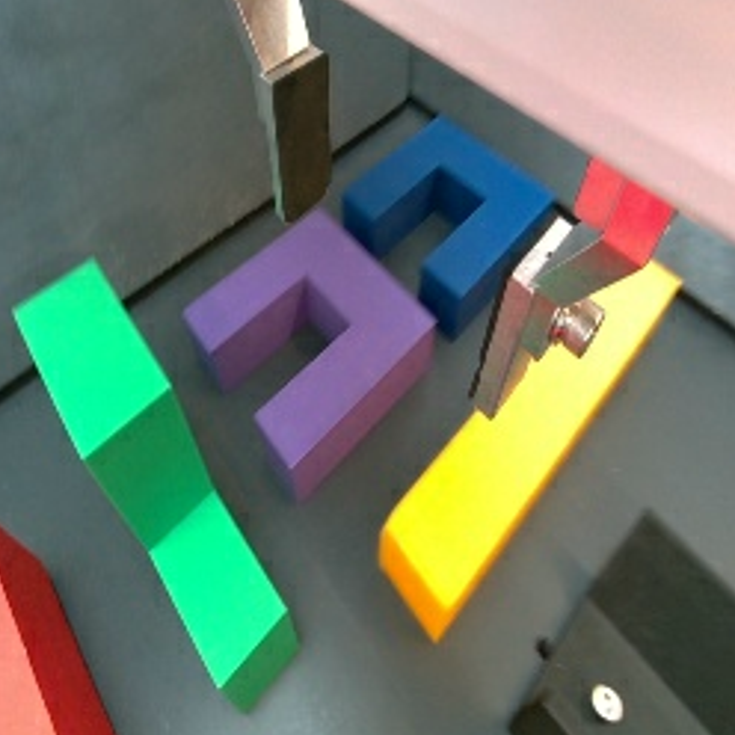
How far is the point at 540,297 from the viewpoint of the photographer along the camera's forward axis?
113mm

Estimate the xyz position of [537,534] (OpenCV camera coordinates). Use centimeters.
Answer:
(8.4, 6.2, 23.0)

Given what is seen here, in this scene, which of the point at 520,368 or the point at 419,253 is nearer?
the point at 520,368

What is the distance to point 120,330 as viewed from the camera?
156 mm

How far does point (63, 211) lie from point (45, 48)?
0.222ft

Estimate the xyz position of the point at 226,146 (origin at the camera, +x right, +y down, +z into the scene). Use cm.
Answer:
(-9.6, -11.3, 31.5)

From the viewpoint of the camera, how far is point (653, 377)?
27.6 cm

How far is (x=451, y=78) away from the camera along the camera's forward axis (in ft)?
1.259

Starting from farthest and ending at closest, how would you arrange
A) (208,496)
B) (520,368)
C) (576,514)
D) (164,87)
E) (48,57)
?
(164,87)
(48,57)
(576,514)
(208,496)
(520,368)

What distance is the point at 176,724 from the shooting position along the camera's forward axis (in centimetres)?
18.9

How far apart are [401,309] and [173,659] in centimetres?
16.9

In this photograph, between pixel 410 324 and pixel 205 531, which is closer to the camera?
pixel 205 531

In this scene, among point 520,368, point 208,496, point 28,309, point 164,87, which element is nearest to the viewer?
point 520,368

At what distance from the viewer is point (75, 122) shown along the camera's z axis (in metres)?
0.268

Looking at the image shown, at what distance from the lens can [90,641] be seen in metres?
0.203

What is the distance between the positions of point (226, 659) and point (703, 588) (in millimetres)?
185

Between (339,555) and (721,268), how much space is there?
0.881ft

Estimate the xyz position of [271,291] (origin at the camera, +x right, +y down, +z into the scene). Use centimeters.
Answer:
(-5.4, -3.2, 26.2)

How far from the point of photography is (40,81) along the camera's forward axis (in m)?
0.258

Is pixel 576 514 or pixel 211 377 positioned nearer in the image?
pixel 576 514

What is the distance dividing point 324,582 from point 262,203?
209 millimetres

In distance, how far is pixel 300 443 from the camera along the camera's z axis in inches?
8.55
